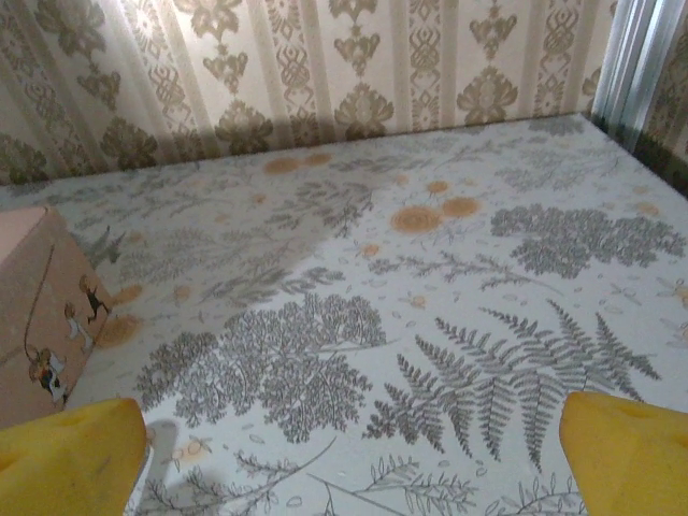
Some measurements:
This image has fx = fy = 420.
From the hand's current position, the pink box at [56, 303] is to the left.
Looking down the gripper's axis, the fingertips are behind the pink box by 5.9 in.
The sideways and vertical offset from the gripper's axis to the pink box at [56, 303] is 7.0 in left and 2.4 in down.
